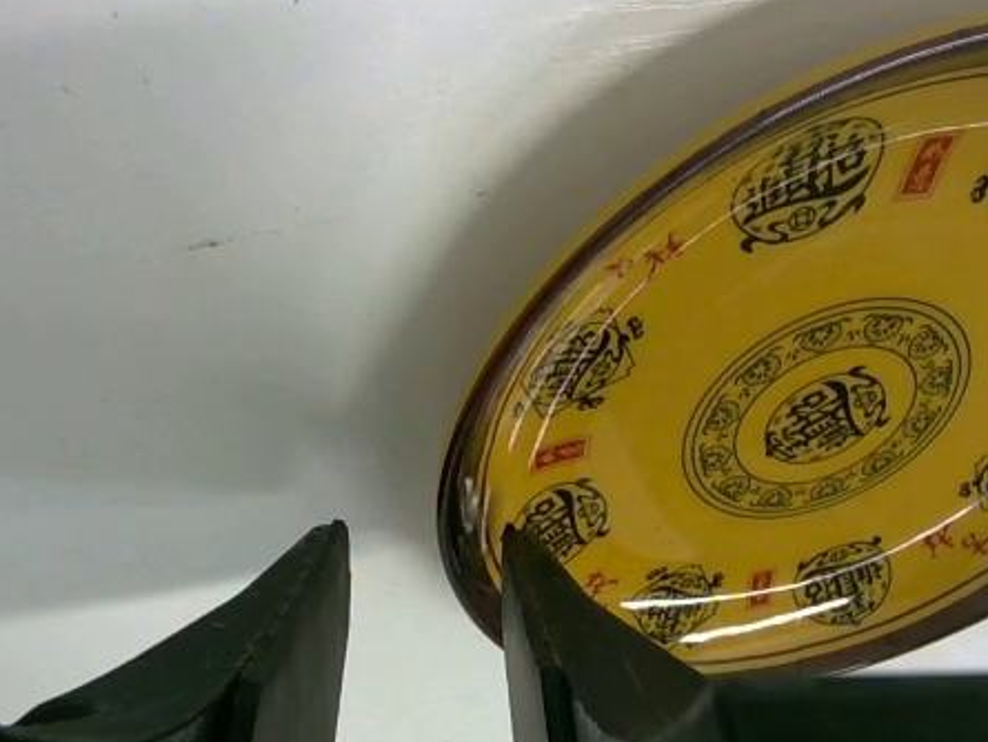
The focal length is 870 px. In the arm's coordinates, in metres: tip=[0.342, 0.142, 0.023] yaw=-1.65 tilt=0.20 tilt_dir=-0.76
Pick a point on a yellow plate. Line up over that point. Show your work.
Yellow plate: pixel (833, 398)
Where the gripper would land: (416, 488)
Error right in the image: about 0.072 m
Error up in the image: about 0.019 m
Image right, in the arm's axes = (cos(yaw), sin(yaw)) = (cos(-1.65), sin(-1.65)) = (-0.079, -0.997)
Image up, in the arm's axes = (-sin(yaw), cos(yaw)) = (0.997, -0.079)
Move = error right * image right + error up * image up = 0.072 * (-0.079, -0.997) + 0.019 * (0.997, -0.079) = (0.013, -0.073) m
Target = tip + move = (0.342, 0.142) + (0.013, -0.073) = (0.355, 0.069) m
Length of the move = sqrt(0.013^2 + (-0.073)^2) = 0.074 m
Lined up before the move (within 0.02 m)? 0.074 >= 0.02, so no
